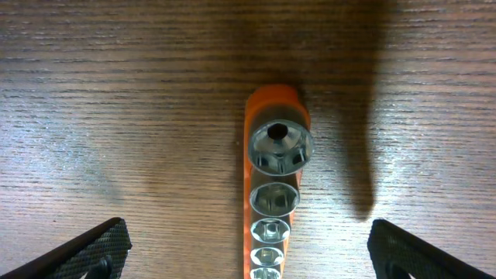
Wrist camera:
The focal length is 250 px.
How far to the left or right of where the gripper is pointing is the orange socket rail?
0.7 centimetres right

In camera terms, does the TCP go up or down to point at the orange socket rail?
up

